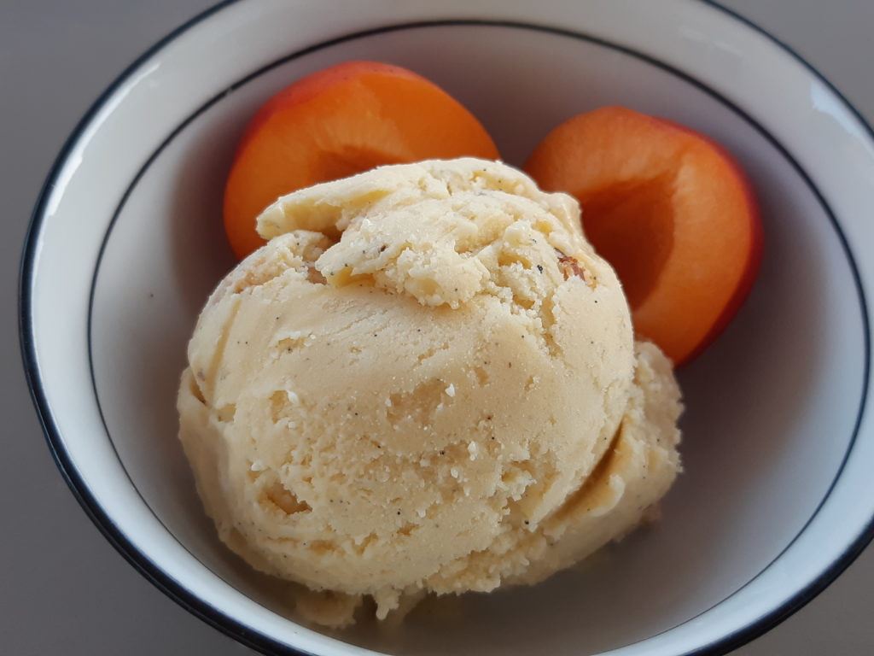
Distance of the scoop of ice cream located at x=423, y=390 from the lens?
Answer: 14.5 centimeters.
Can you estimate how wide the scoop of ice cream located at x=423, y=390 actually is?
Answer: 6.2 centimeters.
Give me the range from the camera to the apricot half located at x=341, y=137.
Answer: 17.5 centimeters.
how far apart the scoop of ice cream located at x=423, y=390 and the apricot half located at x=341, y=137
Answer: 4.7 centimeters.
